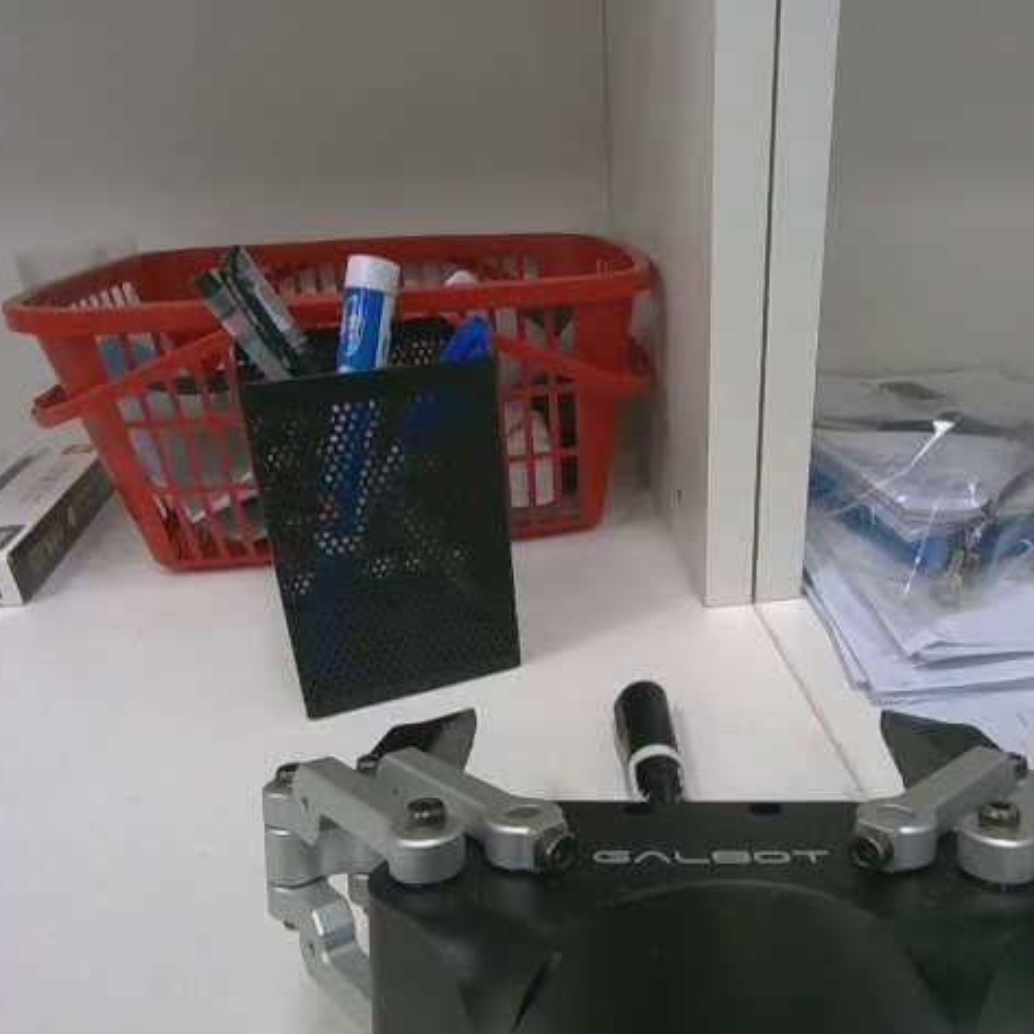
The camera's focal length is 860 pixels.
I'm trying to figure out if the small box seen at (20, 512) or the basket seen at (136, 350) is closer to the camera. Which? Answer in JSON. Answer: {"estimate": "basket"}
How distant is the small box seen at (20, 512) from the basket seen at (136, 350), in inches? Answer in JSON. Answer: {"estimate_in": 4.9}
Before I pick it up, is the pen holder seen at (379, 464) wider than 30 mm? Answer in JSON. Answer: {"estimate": true}
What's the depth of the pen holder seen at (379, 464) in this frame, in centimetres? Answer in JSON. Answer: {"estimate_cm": 24.7}
